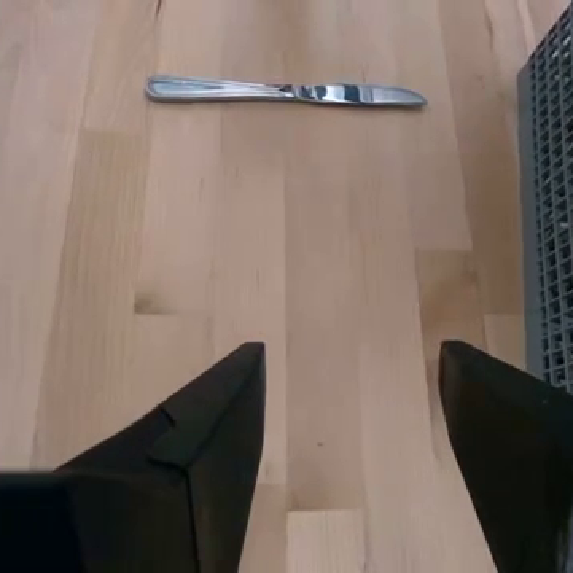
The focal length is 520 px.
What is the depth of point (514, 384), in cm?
8.3
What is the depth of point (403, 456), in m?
0.32
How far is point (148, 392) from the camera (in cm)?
30.5
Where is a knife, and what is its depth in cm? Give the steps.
Location: (171, 88)
Edge pixels: (147, 88), (419, 94)
Apparent size = sqrt((419 - 147)^2 + (94 - 88)^2) = 272 px
True size: about 21.2 cm
Distance from the camera = focal length * true size / apparent size = 520 * 21.2 / 272 = 40.5 cm
